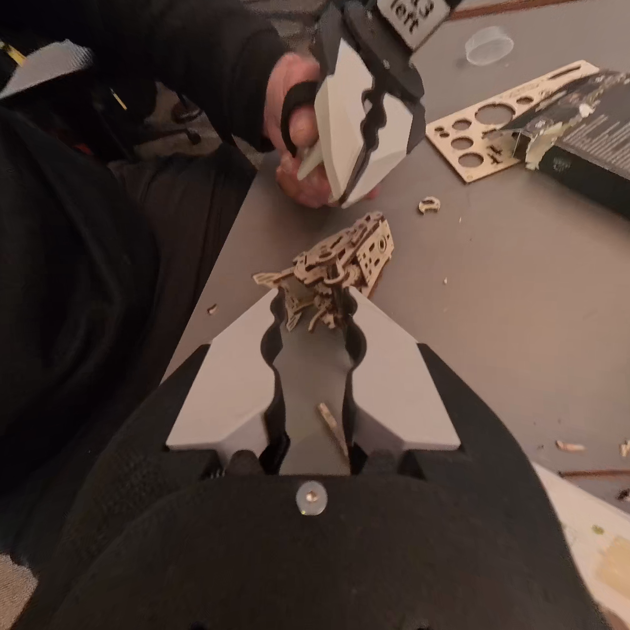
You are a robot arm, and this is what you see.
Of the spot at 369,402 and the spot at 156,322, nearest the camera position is the spot at 369,402.
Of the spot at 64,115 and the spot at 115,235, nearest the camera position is the spot at 115,235.
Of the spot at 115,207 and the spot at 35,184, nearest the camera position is the spot at 35,184.
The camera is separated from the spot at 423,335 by 20 centimeters.
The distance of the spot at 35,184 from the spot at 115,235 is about 6 centimeters.
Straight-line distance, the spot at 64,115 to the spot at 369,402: 57 centimeters.
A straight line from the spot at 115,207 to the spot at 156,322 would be 12 centimeters long.
